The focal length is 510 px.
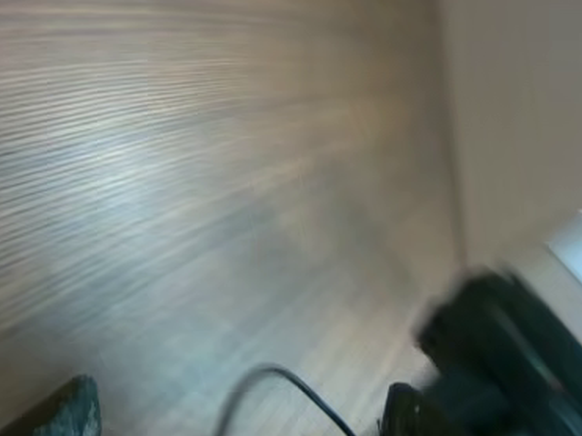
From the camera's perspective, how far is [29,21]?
187mm

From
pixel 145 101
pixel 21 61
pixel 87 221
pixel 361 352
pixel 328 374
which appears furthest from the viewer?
pixel 361 352

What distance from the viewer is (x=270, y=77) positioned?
0.348 meters

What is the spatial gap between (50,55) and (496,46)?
2.675ft

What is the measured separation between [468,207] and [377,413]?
21.48 inches

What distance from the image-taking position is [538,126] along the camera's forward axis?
86.1 cm

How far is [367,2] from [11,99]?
44.0 centimetres

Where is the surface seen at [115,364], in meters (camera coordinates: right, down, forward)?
(-0.077, 0.064, 0.216)

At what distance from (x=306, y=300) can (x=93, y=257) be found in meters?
0.202

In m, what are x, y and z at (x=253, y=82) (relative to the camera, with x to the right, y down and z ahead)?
(-0.025, -0.088, 0.329)

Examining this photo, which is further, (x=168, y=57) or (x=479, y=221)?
(x=479, y=221)

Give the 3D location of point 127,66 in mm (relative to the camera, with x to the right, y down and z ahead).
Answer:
(-76, -70, 232)

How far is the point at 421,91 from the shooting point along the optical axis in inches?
28.41

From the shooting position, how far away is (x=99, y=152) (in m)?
0.214

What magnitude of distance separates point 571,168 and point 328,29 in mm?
596

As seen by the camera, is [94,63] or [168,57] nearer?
[94,63]

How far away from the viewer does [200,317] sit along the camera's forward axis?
270 millimetres

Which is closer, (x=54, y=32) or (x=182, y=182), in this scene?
(x=54, y=32)

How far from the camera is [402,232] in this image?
0.608 metres

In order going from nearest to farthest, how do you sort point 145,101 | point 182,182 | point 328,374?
point 145,101 → point 182,182 → point 328,374

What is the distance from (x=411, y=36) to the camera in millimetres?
684

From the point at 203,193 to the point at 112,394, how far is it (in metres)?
0.113

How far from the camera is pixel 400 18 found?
0.642m
